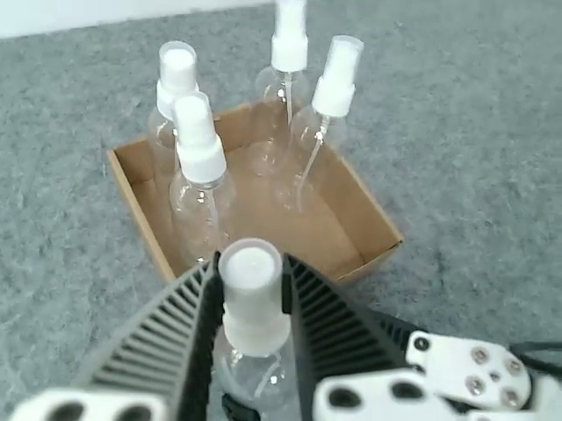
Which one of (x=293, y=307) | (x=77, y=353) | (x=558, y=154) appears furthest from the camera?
(x=558, y=154)

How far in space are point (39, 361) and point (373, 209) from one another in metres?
0.26

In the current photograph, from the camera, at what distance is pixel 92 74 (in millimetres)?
392

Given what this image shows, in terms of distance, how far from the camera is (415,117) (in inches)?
15.39

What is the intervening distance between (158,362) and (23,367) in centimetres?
23.9

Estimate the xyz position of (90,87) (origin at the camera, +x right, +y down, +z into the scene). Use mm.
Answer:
(-184, -123, 384)

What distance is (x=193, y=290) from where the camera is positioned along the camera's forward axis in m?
0.12

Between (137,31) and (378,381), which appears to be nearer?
(378,381)

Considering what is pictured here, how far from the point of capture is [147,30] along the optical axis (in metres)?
0.42

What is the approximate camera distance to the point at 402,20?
0.45 m

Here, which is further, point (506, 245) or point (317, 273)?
point (506, 245)

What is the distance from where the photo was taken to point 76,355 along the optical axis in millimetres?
270

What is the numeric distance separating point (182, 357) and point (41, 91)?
1.258 ft

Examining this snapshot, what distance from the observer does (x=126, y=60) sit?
0.40m

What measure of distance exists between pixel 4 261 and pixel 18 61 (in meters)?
0.21

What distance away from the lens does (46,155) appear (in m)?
0.34

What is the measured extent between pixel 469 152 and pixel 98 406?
386 millimetres

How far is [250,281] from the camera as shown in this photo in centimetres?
12.6

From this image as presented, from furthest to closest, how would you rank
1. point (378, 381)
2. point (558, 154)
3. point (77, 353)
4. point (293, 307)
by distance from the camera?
1. point (558, 154)
2. point (77, 353)
3. point (293, 307)
4. point (378, 381)

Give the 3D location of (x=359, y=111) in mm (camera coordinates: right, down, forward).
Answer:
(77, -101, 387)

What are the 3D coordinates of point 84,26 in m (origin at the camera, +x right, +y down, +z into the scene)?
(-0.214, -0.205, 0.433)

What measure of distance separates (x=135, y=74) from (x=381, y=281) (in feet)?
1.01

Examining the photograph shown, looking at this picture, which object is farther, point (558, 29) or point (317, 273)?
point (558, 29)
